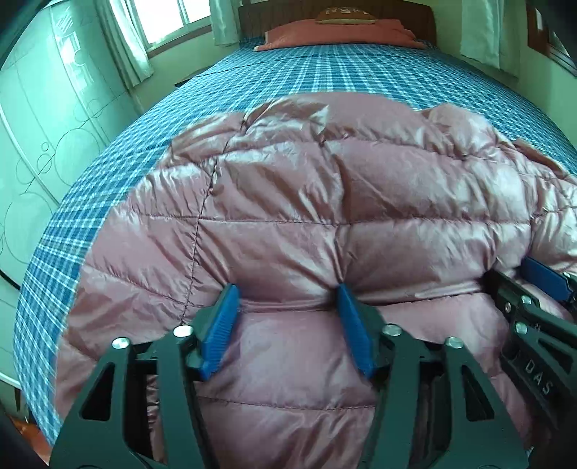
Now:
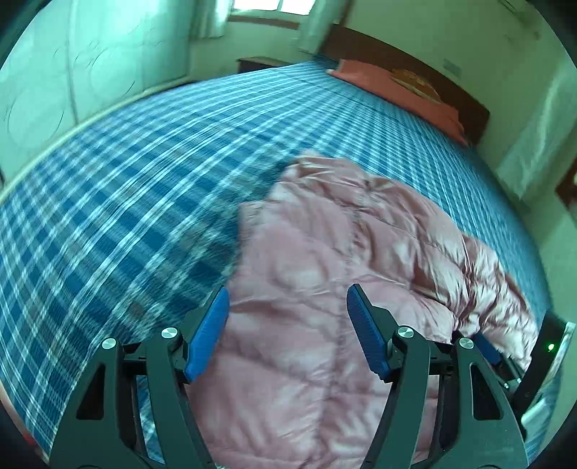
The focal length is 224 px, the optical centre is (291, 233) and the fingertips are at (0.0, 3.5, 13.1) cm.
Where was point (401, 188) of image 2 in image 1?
[285, 99]
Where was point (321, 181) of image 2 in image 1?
[184, 150]
